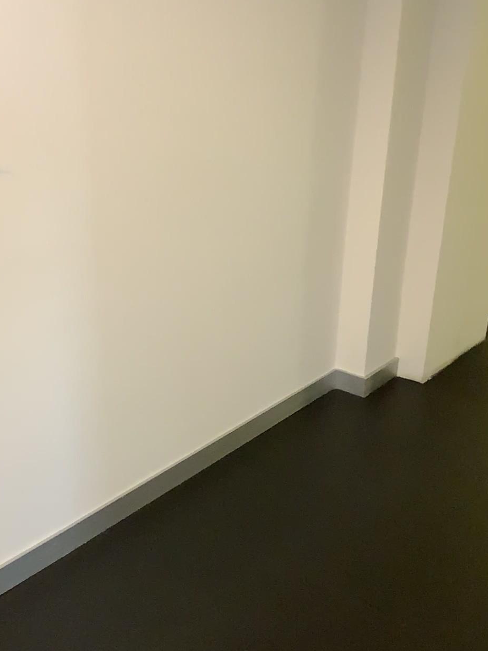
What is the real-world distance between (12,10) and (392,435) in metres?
1.89

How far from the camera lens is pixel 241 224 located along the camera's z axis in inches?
102

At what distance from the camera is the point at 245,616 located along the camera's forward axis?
2085 mm

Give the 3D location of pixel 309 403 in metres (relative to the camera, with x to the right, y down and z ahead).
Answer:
(0.24, 0.29, 3.16)

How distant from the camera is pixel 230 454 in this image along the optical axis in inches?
110

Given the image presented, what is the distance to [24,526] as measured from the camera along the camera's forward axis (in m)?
2.15

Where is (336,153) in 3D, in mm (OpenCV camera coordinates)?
(312, -579, 2900)

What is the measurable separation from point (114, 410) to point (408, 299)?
139cm

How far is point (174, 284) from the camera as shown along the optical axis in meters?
2.40

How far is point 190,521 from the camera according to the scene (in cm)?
245

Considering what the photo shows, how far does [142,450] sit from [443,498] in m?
0.94

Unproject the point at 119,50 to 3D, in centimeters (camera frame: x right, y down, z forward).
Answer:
(-30, -65, 202)

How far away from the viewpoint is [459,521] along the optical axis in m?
2.50

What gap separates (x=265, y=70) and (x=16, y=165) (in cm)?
92

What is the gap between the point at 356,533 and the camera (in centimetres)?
243

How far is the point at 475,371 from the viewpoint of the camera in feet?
11.6

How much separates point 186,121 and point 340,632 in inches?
53.9
